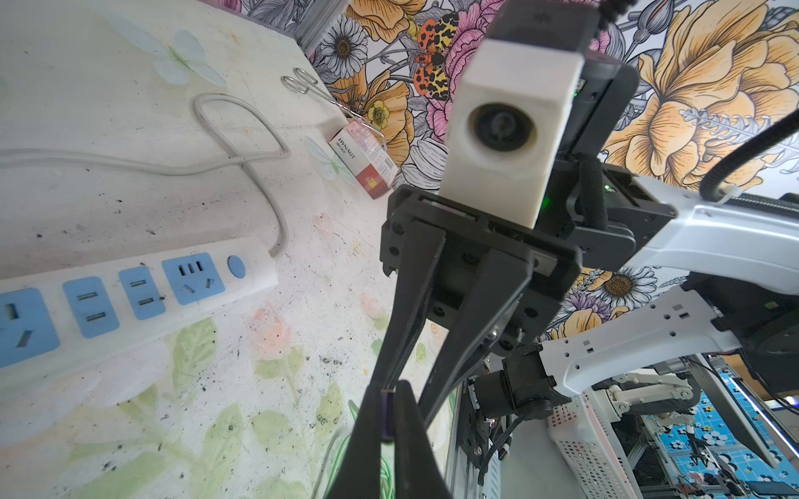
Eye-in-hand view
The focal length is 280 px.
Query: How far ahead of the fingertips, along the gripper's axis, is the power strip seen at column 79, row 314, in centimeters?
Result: 6.1
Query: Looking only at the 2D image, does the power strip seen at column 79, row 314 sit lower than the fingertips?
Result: No.
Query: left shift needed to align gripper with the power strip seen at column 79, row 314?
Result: Yes.
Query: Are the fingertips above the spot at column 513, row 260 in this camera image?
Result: No.
